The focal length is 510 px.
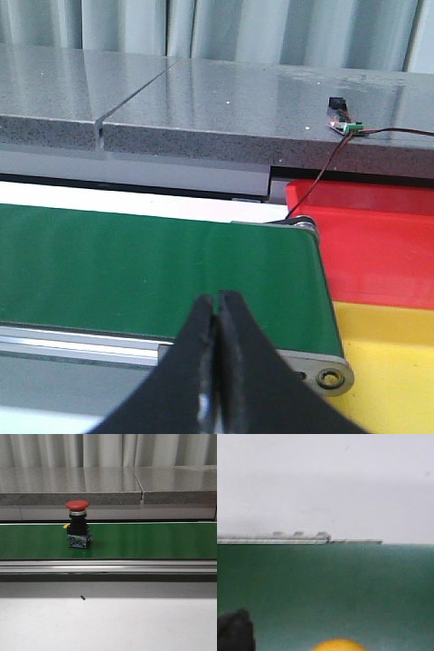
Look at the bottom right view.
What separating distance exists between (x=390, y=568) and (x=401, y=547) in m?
0.015

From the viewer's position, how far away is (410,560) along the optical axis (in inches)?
12.47

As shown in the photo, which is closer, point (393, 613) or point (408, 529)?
point (393, 613)

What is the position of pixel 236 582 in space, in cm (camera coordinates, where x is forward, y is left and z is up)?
(32.0, 5.3, -2.4)

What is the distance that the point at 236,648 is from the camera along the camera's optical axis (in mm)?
115

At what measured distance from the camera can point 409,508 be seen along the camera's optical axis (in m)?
0.400

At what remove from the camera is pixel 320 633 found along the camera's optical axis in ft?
1.014

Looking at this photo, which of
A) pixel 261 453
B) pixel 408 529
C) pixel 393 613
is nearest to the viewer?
pixel 393 613

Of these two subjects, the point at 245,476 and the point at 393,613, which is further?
the point at 245,476

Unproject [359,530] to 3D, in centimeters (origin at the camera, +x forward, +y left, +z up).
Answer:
(39.7, -2.6, 1.0)

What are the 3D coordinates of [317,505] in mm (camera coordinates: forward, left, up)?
(405, 6, 29)

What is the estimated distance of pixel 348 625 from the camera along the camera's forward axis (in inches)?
12.17

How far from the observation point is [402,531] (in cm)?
39.4

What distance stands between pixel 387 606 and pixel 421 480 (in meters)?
0.137

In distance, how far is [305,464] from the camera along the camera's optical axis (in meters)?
0.417

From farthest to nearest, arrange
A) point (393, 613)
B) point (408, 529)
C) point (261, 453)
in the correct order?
point (261, 453) > point (408, 529) > point (393, 613)

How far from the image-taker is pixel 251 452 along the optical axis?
42.2 centimetres

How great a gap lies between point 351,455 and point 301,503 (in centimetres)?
5.8

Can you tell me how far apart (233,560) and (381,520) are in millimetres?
127

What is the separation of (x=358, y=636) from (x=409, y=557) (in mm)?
57

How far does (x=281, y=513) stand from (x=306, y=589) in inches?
4.10

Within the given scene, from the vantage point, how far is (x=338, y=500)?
1.329 ft

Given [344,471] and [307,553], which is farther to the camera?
[344,471]
